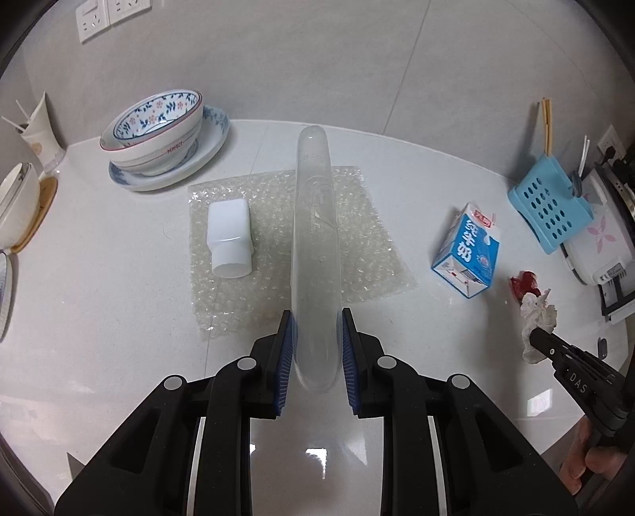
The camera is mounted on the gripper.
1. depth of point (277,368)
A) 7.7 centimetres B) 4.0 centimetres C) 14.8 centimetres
A) 7.7 centimetres
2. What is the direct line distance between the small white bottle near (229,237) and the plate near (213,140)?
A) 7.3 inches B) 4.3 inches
A) 7.3 inches
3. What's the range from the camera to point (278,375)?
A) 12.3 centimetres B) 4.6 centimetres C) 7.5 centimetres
C) 7.5 centimetres
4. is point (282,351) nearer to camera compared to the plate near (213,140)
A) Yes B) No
A) Yes
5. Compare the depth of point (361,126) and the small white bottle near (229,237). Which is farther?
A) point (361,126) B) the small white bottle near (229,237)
A) point (361,126)
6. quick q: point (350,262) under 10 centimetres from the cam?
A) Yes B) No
B) No
